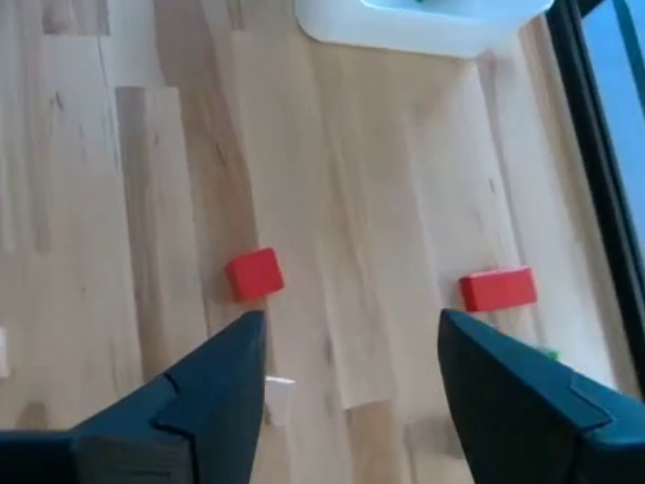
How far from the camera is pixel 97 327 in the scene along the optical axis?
31.7 cm

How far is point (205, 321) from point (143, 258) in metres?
0.06

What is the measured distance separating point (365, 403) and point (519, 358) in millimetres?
299

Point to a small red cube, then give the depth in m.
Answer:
(256, 275), 0.326 m

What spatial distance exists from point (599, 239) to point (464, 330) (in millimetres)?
436

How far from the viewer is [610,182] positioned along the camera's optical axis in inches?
18.12

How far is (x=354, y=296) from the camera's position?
37.7 centimetres

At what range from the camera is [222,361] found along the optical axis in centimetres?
7.9

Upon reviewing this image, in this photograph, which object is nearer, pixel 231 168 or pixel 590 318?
pixel 231 168

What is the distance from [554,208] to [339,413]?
0.877 feet

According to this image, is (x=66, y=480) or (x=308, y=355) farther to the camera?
(x=308, y=355)

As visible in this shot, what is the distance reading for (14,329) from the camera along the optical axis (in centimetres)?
30.2

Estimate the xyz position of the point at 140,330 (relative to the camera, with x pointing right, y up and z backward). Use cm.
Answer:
(-11.9, -5.8, -32.5)

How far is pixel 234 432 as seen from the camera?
7.7 cm

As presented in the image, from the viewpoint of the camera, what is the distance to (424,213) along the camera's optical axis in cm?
41.0

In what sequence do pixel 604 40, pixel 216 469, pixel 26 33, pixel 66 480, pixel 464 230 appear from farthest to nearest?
pixel 604 40 → pixel 464 230 → pixel 26 33 → pixel 216 469 → pixel 66 480

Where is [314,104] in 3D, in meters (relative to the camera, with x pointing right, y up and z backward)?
(-0.006, 0.109, -0.398)

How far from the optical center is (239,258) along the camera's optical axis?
1.069 ft
